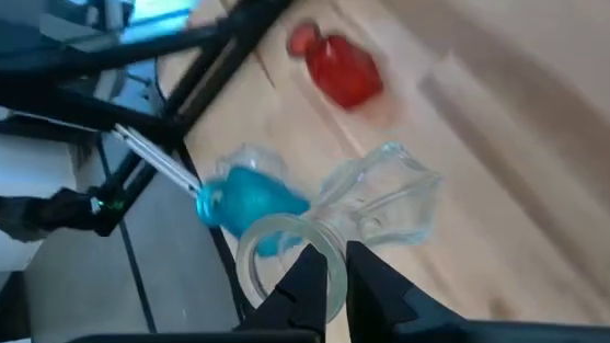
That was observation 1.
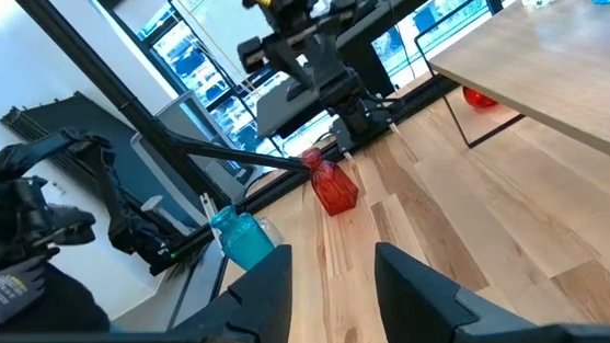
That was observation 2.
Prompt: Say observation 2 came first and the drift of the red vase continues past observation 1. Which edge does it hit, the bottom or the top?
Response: the top

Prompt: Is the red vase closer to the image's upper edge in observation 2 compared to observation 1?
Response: no

